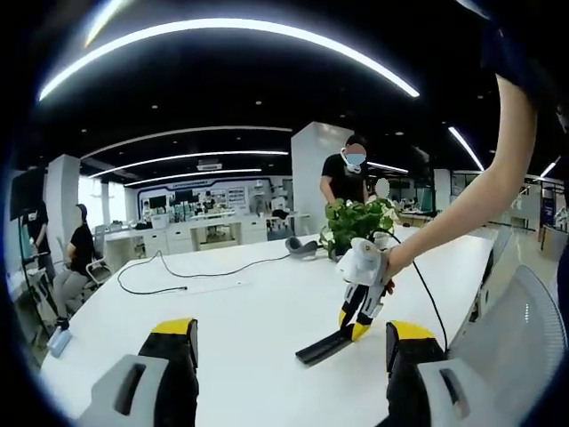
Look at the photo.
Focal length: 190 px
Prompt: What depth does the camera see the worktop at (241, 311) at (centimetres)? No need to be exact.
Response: Approximately 45 cm.

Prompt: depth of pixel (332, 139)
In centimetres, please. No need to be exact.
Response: About 318 cm.

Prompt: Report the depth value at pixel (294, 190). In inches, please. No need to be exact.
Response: I'd say 155 in.

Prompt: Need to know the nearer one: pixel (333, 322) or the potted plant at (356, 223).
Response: Pixel (333, 322) sits closer.

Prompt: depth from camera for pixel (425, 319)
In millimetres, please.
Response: 329 mm or so.

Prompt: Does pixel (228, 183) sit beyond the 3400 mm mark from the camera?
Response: yes

